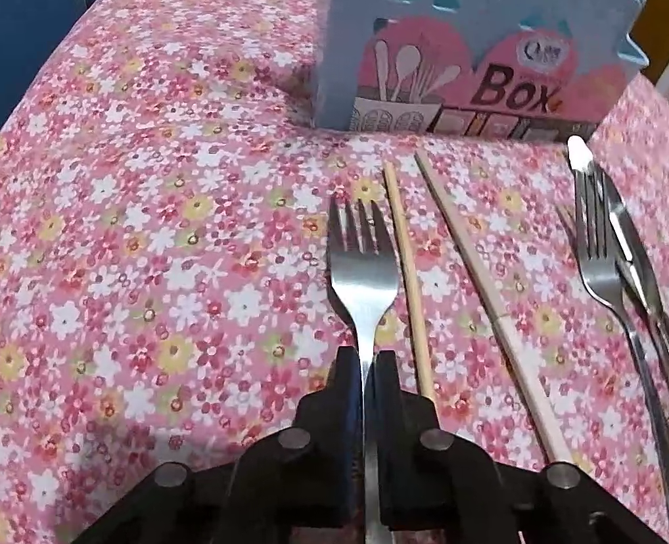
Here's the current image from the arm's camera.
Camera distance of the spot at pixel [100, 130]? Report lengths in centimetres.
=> It's about 17.4 centimetres away.
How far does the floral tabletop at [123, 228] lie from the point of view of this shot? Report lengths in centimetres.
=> Looks like 14.6 centimetres.
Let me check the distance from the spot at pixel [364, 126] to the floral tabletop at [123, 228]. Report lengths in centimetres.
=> Around 12.3 centimetres.
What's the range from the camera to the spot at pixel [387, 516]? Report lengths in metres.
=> The spot at pixel [387, 516] sits about 0.065 metres away.
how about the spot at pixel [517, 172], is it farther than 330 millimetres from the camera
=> No
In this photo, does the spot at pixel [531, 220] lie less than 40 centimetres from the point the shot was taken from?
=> Yes
